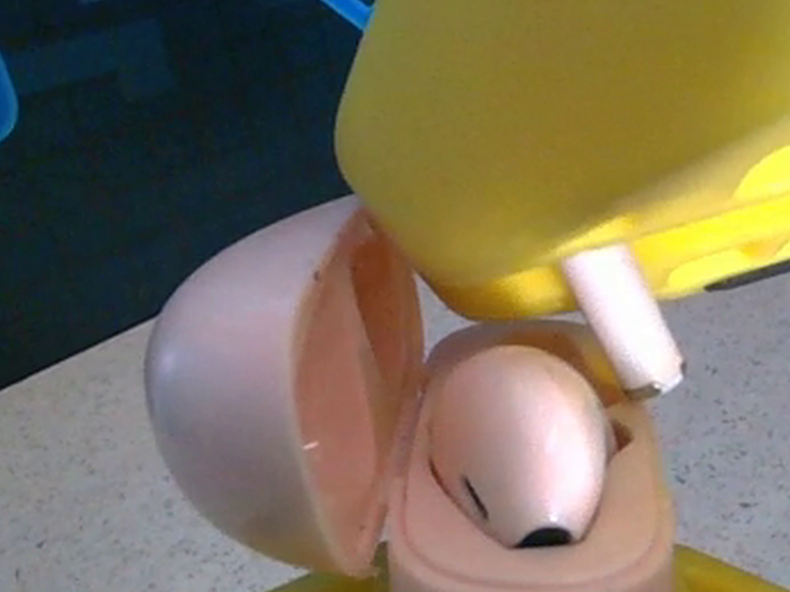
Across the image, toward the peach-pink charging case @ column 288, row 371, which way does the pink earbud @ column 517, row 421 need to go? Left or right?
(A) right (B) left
B
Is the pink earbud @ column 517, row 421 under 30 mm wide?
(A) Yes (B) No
A
